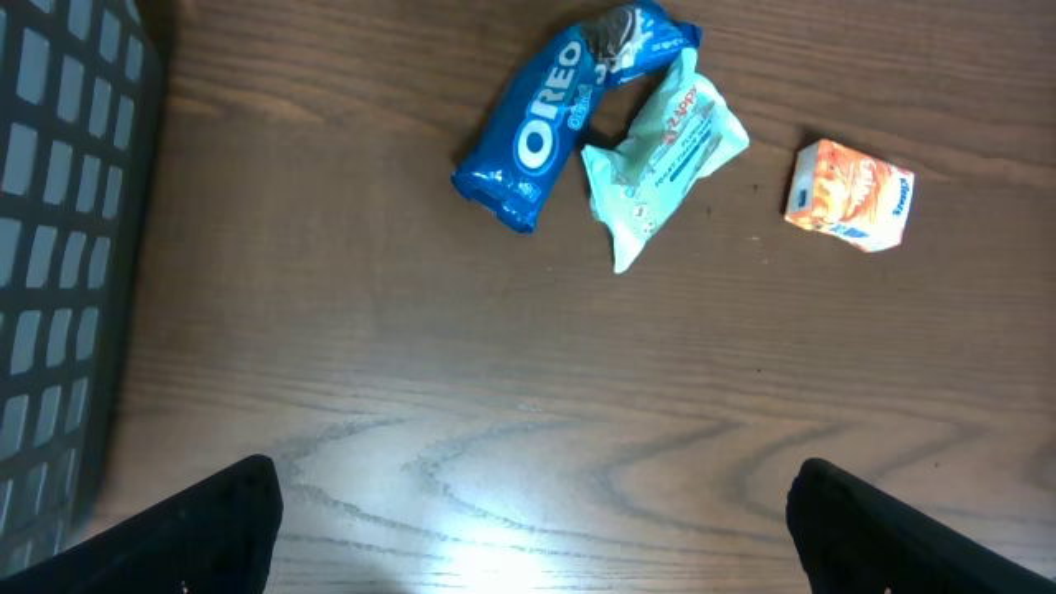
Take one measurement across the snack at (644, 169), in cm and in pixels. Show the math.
True span ≈ 10.3 cm
Edge pixels: (597, 217), (719, 94)
Apparent span = √((719 − 597)² + (217 − 94)²) = 173 px
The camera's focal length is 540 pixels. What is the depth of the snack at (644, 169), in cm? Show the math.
Distance = focal length × true span ÷ apparent span = 540 × 10.3 ÷ 173 = 32.2 cm
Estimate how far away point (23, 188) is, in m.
0.20
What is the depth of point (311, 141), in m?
0.33
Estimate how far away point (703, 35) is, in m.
0.36
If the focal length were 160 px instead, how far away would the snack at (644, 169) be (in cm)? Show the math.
Distance = focal length × true span ÷ apparent span = 160 × 10.3 ÷ 173 = 9.5 cm
